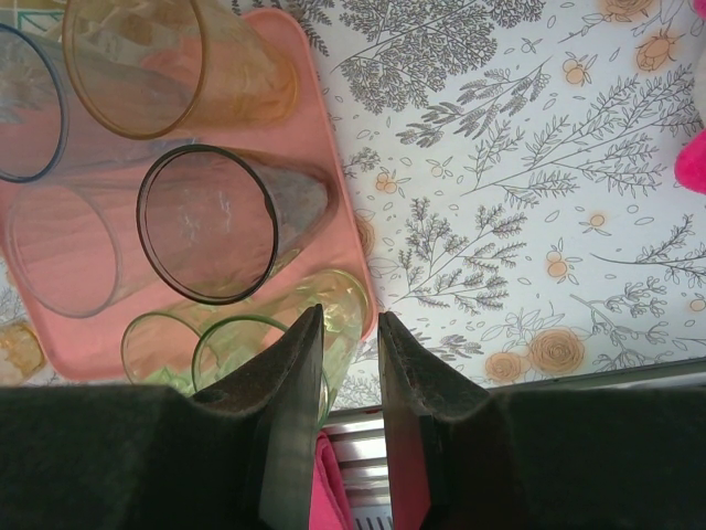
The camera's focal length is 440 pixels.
With the gripper as reference, the tray @ column 82, row 347 sits to the left.
To grasp the plush toy @ column 690, row 168, the jaws have to slide right.
The remaining forward travel before the fingers are even with the tray @ column 82, row 347 is 15 cm.
The estimated depth of the plush toy @ column 690, row 168 from the camera is 25 cm.
